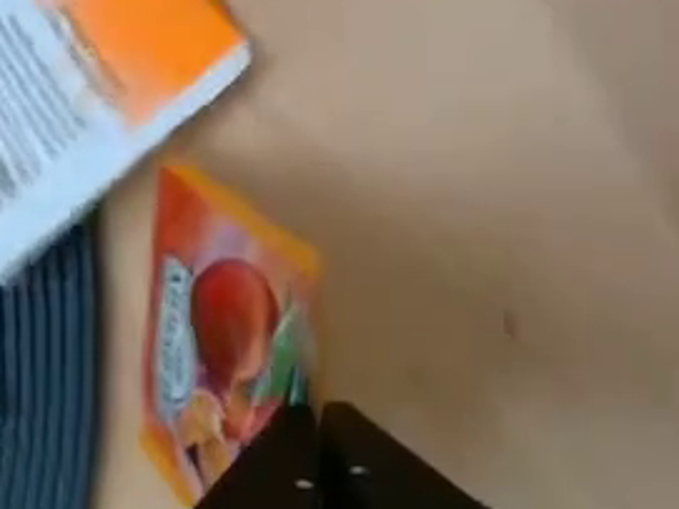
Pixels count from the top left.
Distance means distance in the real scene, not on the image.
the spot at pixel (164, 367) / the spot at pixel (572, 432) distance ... 2.8 in
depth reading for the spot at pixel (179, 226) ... 5.5 in
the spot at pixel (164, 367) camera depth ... 5.9 in
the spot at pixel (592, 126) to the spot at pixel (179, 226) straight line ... 2.7 in
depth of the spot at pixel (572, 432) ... 4.8 in
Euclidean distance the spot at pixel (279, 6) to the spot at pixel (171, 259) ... 1.8 in
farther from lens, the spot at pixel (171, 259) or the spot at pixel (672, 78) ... the spot at pixel (171, 259)
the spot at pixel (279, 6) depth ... 5.1 in
